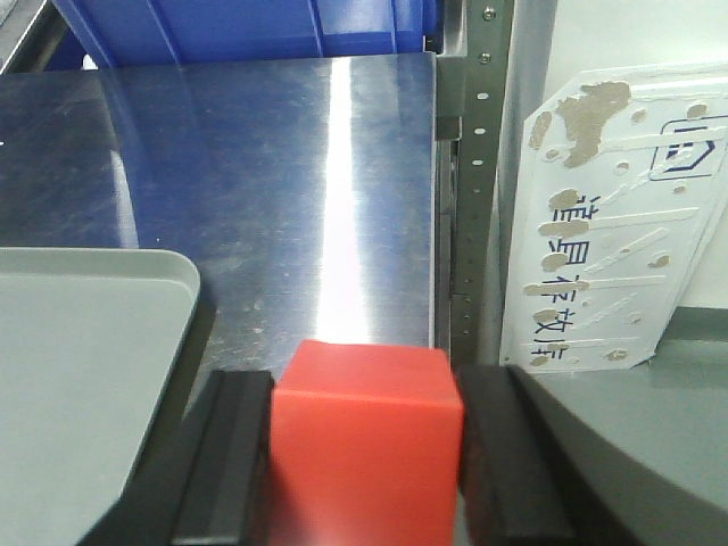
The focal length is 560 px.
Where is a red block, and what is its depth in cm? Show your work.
Pixel: (371, 391)
Edge pixels: (271, 443), (461, 443)
Size in the image = 461 − 271 = 190 px
True size ≈ 3.3 cm
Distance from the camera = focal length × true size / size in the image = 560 × 3.3 / 190 = 9.7 cm
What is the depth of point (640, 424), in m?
1.06
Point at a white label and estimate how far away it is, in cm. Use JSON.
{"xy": [615, 228], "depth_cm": 87.6}
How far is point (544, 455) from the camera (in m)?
0.09
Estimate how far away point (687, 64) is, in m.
0.70
